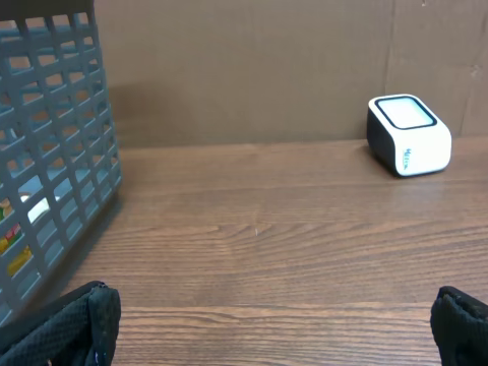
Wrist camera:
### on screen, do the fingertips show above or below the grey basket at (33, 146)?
The fingertips appear below the grey basket at (33, 146) in the 2D image.

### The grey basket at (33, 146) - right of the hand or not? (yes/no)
No

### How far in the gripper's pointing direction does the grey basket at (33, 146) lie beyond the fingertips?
Still 17.9 centimetres.

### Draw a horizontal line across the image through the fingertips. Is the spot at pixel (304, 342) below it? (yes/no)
Yes.

